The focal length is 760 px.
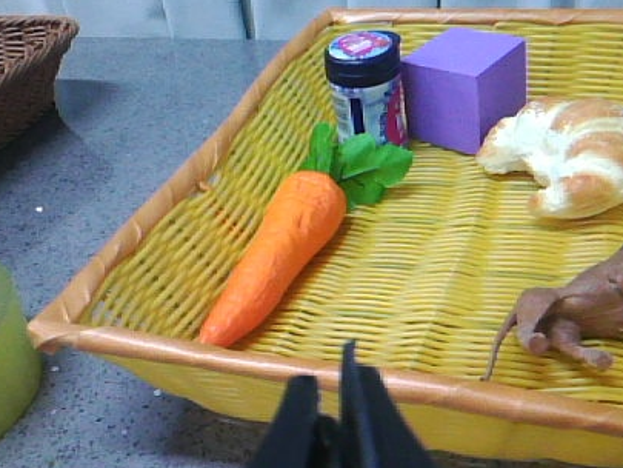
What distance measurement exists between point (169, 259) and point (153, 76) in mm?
382

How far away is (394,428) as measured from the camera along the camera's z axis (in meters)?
0.093

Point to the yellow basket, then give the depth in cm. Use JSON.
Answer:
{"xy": [480, 419], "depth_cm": 25.8}

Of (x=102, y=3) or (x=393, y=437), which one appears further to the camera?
(x=102, y=3)

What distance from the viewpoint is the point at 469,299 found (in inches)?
15.23

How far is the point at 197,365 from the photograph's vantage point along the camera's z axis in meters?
0.277

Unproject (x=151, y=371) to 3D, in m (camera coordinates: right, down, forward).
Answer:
(-0.062, 0.054, 0.298)

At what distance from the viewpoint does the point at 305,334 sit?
0.374m

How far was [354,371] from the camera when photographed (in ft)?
0.369

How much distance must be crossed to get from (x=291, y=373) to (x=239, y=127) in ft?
0.753

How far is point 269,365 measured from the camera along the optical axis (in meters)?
0.269

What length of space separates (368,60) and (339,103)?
3.4 cm

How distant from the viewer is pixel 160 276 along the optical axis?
359 millimetres

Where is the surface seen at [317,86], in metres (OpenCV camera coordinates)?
(0.004, -0.104, 0.537)

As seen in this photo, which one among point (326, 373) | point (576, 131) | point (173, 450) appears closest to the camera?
point (326, 373)

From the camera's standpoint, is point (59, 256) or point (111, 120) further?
point (111, 120)

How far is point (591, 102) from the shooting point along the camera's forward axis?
447 millimetres

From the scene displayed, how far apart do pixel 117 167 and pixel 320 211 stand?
0.685 ft
